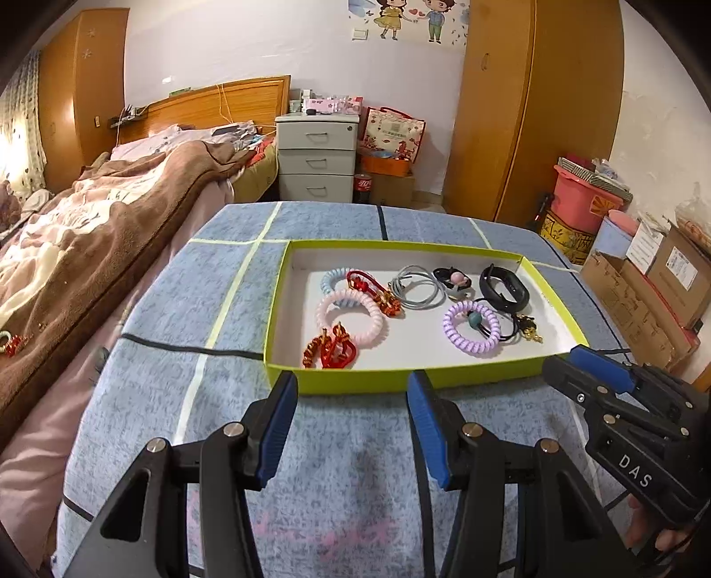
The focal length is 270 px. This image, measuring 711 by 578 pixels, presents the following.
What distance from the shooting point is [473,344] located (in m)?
0.21

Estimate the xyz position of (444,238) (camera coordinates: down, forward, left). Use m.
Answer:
(-0.093, 0.350, -0.127)

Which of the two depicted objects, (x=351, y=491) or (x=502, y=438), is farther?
(x=502, y=438)

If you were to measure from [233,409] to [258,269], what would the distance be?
0.15 m

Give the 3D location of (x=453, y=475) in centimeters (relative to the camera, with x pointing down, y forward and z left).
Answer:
(4.7, 6.1, -2.8)

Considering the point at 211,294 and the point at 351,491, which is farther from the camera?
the point at 211,294

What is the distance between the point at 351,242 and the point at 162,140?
171.5 cm

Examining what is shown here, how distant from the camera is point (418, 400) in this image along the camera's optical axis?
10.1 centimetres

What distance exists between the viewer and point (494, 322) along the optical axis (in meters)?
0.22

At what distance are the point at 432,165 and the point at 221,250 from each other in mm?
1705

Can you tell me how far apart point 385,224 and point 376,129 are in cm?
132.0

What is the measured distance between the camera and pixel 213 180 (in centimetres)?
68.3

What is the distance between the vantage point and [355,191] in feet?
4.78

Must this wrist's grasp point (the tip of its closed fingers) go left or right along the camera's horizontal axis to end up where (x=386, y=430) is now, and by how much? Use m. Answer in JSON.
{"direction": "right", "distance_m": 0.023}

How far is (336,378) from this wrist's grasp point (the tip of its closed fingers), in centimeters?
3.3

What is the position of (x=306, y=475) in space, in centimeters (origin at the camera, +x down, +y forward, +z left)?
(10.0, 13.8, 2.7)

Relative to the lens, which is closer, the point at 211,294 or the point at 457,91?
the point at 211,294

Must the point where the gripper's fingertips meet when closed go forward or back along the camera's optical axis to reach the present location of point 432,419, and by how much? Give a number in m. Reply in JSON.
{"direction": "back", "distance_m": 0.047}

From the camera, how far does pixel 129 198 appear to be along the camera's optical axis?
2.016 ft

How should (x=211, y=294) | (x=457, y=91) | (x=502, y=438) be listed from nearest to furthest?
1. (x=502, y=438)
2. (x=211, y=294)
3. (x=457, y=91)

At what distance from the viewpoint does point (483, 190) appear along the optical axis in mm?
1067

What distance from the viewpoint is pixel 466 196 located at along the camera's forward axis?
127.5 centimetres

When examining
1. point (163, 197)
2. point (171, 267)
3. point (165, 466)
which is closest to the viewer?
point (165, 466)

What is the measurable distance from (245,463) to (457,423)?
0.220 feet

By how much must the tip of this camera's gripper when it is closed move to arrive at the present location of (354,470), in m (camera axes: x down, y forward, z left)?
(0.063, 0.012, -0.002)

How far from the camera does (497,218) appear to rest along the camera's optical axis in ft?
3.29

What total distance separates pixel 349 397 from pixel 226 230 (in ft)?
0.92
